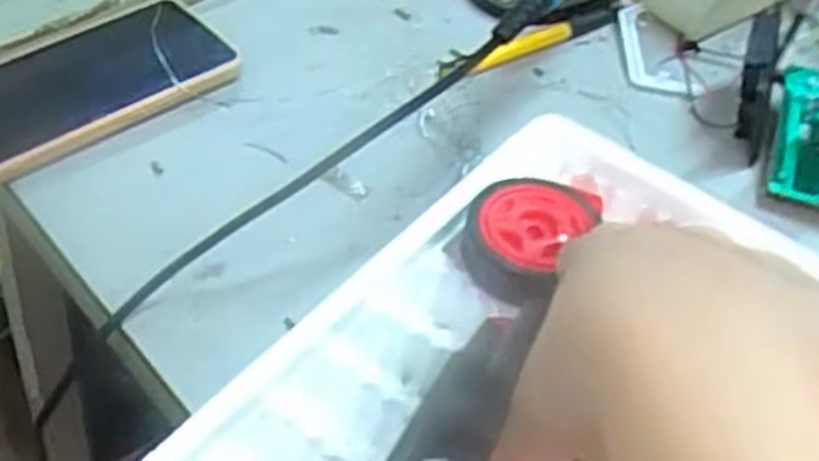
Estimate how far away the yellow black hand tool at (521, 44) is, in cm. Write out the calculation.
Opposite edges: (443, 74), (619, 6)
Real size across the line of sight ≈ 11.1 cm
Size in the image = sqrt((619 - 443)^2 + (74 - 6)^2) = 189 px
Focal length ≈ 970 px
Distance = focal length * real size / size in the image = 970 * 11.1 / 189 = 57.0 cm
